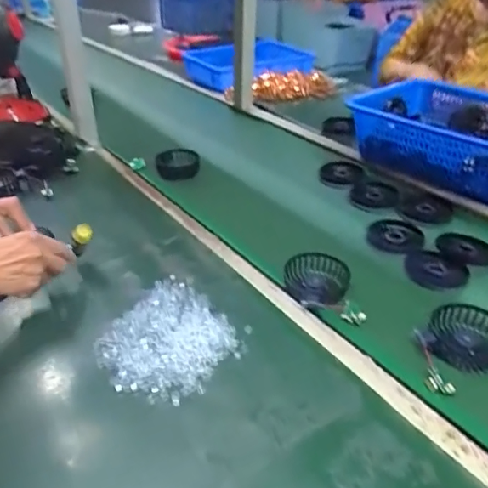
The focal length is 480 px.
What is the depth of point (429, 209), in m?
0.835
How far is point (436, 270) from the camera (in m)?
0.700
